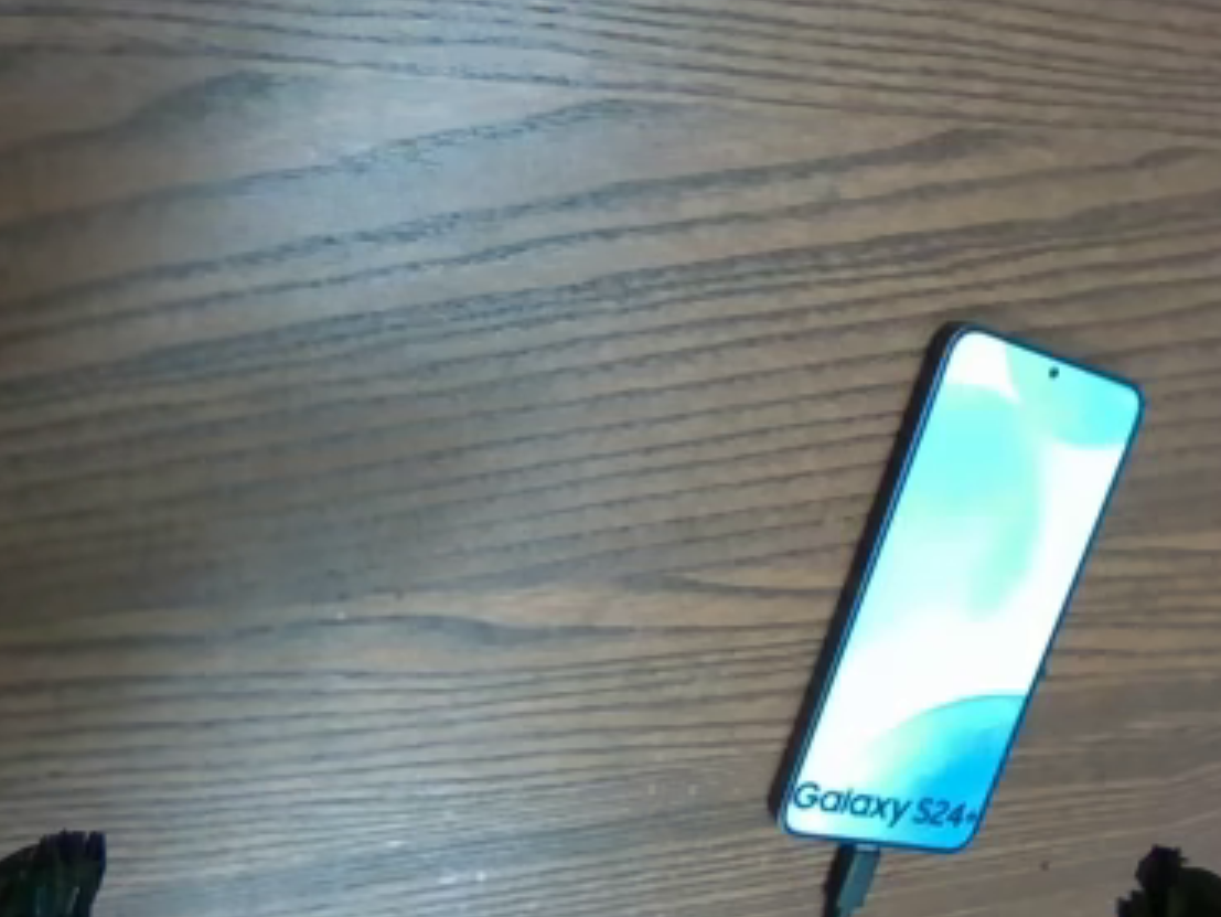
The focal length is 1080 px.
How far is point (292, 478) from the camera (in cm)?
25.1
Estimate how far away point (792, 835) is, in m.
0.323
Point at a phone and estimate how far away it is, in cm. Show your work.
Pixel: (1020, 418)
Opposite edges: (869, 842), (1046, 354)
Size in pixels = sqrt((1046 - 869)**2 + (842 - 354)**2) = 519 px
Real size ~ 15.5 cm
Depth = focal length * real size / size in pixels = 1080 * 15.5 / 519 = 32.3 cm
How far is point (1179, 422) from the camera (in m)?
0.340
